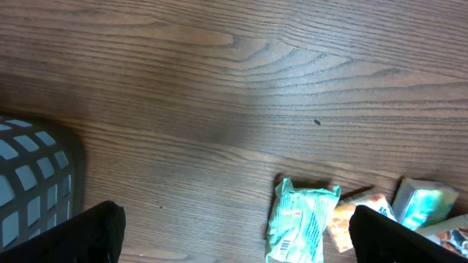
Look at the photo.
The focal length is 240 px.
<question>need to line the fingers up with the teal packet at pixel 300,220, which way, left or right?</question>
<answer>That's right.</answer>
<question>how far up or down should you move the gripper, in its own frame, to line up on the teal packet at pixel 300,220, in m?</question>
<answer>It's 0.141m down.</answer>
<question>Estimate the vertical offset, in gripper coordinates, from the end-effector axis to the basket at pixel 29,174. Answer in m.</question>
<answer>It's 0.043m down in the gripper's frame.</answer>
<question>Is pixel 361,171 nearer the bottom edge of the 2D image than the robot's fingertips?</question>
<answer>No.</answer>
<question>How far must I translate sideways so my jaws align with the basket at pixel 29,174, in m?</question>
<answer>From here, 0.166m left.</answer>
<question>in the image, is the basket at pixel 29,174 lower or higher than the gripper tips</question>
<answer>In the image, the basket at pixel 29,174 appears higher than the gripper tips.</answer>
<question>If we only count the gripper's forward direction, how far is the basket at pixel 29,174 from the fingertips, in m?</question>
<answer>Looks like 0.085m.</answer>
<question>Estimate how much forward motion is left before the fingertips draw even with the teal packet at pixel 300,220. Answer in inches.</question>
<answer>5.2in ahead.</answer>
